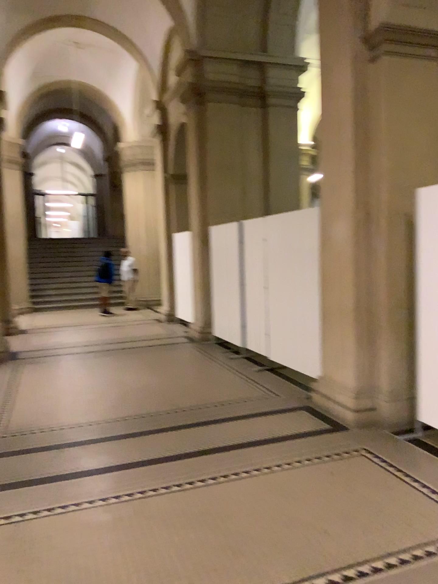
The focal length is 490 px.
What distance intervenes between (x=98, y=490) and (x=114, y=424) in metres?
1.22

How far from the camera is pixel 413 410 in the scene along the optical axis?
4.05 meters

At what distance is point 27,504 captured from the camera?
297 centimetres

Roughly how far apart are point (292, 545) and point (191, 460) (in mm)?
1201

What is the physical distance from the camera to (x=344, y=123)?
411 centimetres

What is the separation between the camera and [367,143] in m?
4.02

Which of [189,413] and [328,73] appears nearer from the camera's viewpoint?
[328,73]

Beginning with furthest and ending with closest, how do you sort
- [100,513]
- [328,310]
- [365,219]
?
[328,310] > [365,219] > [100,513]

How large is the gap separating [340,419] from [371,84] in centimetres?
279

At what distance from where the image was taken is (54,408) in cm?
479

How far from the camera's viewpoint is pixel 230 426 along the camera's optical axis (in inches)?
165

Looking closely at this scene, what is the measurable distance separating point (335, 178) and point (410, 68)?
1.01m

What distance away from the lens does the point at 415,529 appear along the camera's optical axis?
2.58 metres

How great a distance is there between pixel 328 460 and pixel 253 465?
0.54 metres

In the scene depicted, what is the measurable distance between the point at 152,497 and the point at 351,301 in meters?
2.31

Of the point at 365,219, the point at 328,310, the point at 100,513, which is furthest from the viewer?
the point at 328,310

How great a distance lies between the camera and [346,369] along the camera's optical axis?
4.31 meters

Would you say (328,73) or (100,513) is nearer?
(100,513)

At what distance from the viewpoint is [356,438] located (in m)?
3.87

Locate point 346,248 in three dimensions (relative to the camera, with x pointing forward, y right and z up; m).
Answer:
(4.21, 1.10, 0.36)

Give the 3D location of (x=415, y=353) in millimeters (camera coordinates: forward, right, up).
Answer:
(4008, 1614, -523)

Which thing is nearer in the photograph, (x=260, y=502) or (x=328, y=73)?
(x=260, y=502)

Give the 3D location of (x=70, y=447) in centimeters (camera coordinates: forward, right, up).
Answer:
(385, -118, -124)
